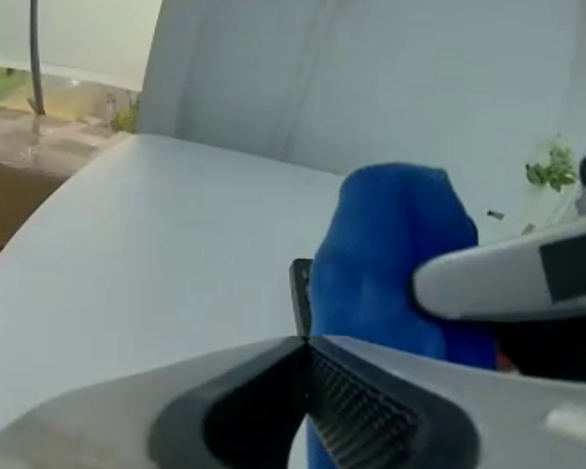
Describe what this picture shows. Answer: A gripper with grey and black jaws reaches towards a blue object and a dark item on a smooth white surface, with some green leaves off to the right.
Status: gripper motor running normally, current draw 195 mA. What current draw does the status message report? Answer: 195 mA
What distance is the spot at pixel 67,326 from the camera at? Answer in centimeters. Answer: 14.0 cm
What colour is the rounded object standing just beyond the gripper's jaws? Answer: Bright blue
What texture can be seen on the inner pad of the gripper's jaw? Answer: The black pad has a ridged, grid-like texture.
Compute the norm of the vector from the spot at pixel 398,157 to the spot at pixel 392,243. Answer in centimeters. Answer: 81.0 cm
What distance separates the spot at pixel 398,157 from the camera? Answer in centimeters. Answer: 81.1 cm
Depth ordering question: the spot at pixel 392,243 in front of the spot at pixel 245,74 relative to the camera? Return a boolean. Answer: true
